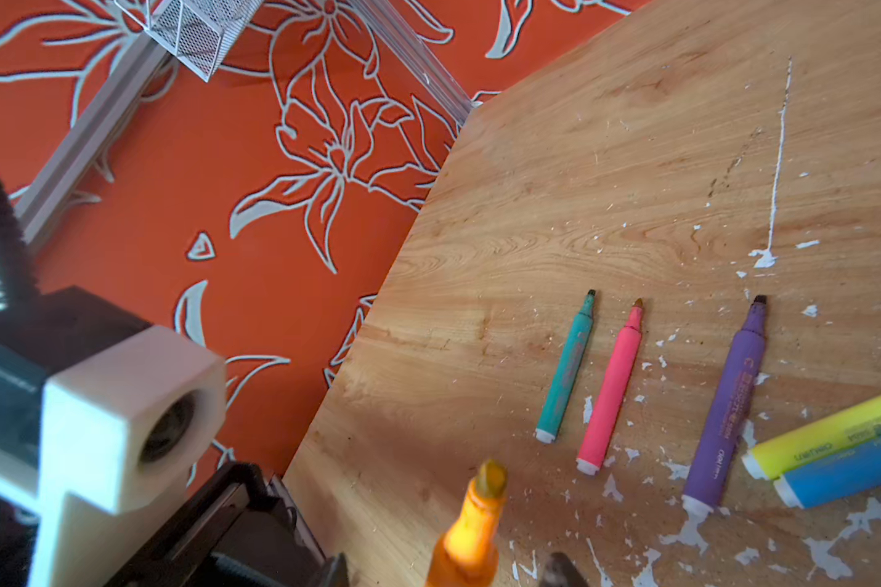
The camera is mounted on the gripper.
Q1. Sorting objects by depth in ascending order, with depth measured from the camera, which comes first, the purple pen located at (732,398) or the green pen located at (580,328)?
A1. the purple pen

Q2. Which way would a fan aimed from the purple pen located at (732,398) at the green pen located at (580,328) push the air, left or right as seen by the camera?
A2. left

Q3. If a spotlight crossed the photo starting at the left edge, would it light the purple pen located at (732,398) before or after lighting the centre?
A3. after

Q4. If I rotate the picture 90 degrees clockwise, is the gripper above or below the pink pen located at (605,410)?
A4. above

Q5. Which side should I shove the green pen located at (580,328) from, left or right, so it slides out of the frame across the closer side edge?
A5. left

